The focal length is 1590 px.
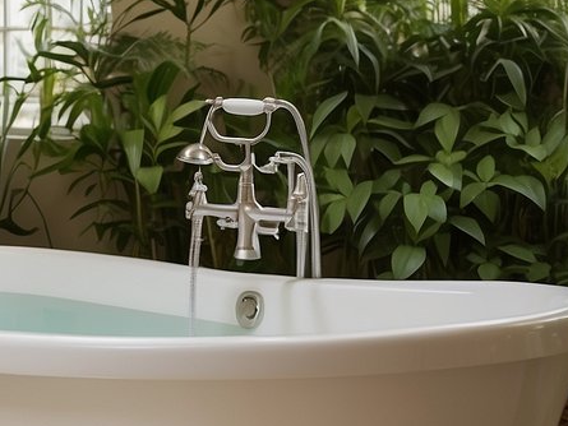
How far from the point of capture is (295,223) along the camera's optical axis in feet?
11.2

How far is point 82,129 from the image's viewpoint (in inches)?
182

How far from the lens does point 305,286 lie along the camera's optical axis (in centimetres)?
350

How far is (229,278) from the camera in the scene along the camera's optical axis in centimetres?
366

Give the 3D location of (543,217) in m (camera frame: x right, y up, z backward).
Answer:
(0.67, -0.01, -4.16)

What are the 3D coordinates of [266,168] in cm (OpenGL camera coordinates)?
(-4, 9, -338)

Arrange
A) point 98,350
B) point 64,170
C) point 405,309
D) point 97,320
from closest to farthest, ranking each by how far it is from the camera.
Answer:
point 98,350 → point 405,309 → point 97,320 → point 64,170

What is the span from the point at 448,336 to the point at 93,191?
9.00 ft

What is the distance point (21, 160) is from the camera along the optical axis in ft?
16.9

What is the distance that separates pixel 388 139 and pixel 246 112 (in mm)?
1011

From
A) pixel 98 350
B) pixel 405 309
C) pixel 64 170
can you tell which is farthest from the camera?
pixel 64 170

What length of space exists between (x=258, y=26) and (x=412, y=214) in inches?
37.3

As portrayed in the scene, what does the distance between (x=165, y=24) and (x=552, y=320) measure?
2579mm

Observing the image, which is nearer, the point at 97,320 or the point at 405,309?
the point at 405,309

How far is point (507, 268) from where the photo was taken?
4104 millimetres

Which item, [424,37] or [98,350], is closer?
[98,350]

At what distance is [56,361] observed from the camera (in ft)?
8.65

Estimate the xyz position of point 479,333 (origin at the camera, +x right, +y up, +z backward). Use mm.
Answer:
(317, -197, -2612)

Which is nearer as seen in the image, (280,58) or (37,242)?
(280,58)

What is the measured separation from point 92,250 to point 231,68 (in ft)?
2.69

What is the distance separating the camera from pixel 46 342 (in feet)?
8.71

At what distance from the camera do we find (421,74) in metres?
4.30

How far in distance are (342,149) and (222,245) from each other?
492 millimetres
